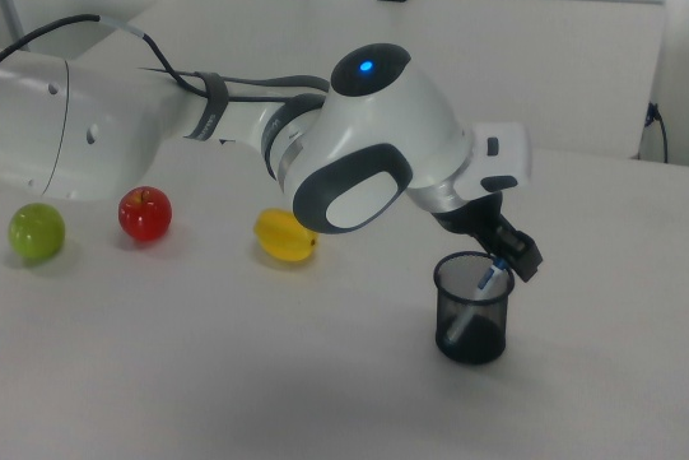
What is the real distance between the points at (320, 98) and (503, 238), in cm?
24.0
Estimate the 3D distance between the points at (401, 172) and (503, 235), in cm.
17.5
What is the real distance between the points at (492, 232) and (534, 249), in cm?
4.6
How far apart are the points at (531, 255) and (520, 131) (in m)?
0.144
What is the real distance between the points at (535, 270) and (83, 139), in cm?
53.0
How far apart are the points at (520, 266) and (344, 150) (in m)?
0.261
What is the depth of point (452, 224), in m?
0.782
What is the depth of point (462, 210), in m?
0.760
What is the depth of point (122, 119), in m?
0.579
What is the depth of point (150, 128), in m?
0.602
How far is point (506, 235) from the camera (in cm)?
79.1
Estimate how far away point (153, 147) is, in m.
0.611
